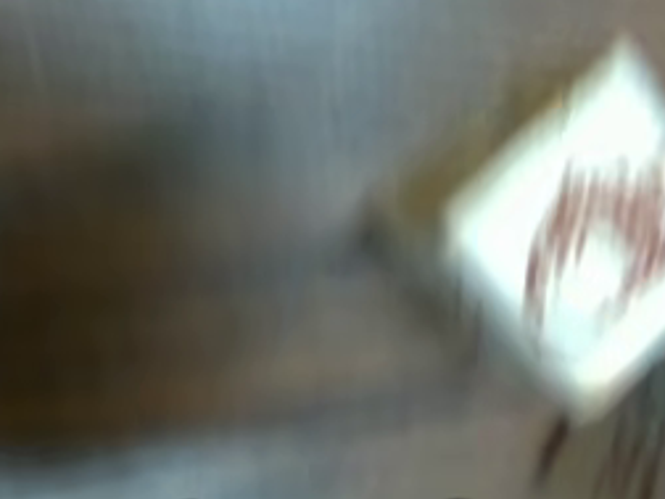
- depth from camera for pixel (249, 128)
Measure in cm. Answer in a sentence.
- Relative to the camera, pixel (249, 128) sits at a depth of 11.8 cm.
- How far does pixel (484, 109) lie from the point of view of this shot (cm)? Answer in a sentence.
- The estimated depth of pixel (484, 109) from the camera is 12.6 cm.
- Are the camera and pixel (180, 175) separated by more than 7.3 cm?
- Yes.
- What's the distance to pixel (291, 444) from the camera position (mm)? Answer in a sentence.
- Pixel (291, 444) is at a depth of 126 mm.
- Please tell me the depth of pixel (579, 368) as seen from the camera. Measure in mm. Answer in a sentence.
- From the lens, pixel (579, 368) is about 100 mm away.
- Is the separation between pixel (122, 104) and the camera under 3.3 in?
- No.
